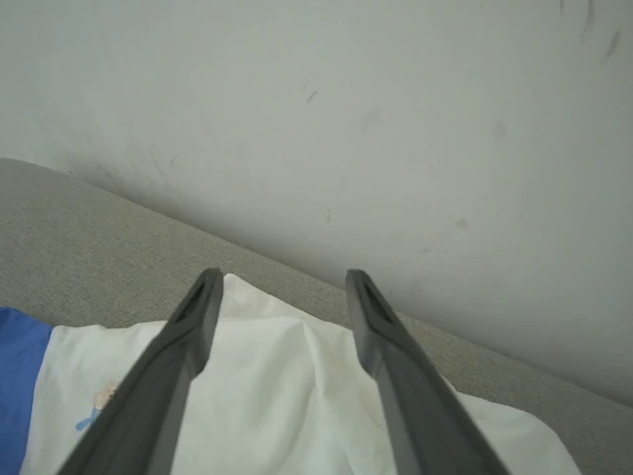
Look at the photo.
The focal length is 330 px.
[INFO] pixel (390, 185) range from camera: 0.301 metres
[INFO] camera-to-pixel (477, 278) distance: 0.333 metres
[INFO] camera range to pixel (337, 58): 0.241 metres
